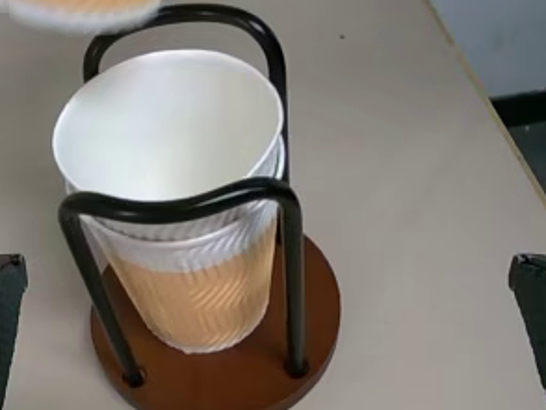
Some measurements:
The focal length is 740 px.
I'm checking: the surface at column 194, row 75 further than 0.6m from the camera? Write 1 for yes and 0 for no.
0

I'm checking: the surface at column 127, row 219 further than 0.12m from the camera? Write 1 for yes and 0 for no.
1

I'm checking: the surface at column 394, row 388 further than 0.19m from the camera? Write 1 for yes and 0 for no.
1

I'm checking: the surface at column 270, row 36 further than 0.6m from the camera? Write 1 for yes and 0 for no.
0

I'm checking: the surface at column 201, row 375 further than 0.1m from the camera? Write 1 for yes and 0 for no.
1

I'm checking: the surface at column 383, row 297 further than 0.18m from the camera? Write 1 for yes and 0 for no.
1

